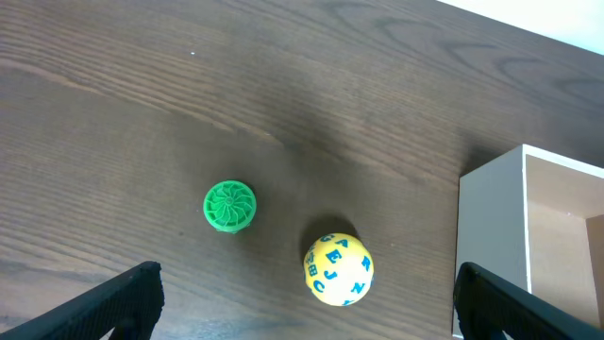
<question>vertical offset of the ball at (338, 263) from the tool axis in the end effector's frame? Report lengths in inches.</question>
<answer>Move 5 inches down.</answer>
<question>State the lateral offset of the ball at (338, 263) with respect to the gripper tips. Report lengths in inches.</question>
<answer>1 inch right, approximately.</answer>
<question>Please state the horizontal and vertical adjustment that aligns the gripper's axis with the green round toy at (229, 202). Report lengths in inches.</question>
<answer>Move 3 inches left and 4 inches down.</answer>
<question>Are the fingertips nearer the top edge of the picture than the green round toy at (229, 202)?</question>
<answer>No.</answer>
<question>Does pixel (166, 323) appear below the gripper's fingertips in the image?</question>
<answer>Yes.</answer>
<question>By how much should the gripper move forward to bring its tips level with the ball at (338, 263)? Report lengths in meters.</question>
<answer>Approximately 0.13 meters.</answer>
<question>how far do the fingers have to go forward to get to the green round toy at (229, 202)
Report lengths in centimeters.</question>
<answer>Roughly 19 centimeters.</answer>
